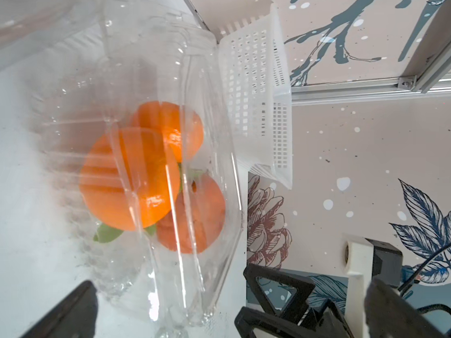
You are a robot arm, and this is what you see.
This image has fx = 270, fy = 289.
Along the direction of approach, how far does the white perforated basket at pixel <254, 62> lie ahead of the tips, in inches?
14.5 inches

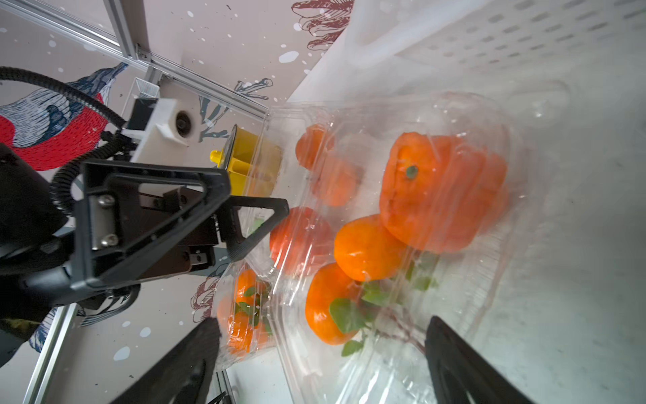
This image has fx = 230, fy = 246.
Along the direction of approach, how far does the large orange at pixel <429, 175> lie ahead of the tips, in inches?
2.7 inches

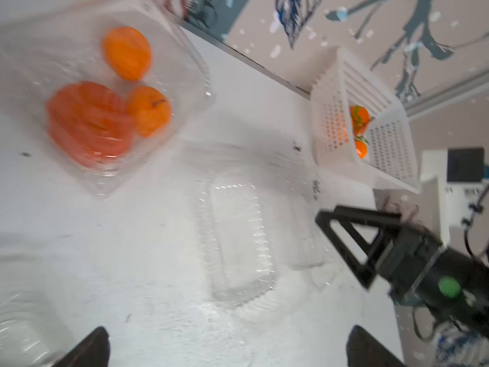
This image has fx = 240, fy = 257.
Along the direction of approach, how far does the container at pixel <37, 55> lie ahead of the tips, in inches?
9.9 inches

